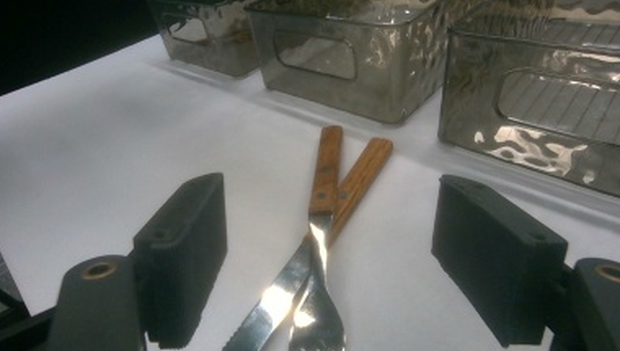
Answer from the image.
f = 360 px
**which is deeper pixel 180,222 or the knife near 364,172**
knife near 364,172

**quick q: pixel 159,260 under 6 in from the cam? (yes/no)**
Yes.

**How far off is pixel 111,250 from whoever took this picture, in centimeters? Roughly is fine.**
21

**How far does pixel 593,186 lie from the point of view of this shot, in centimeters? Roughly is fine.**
19

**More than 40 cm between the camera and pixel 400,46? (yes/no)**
No.

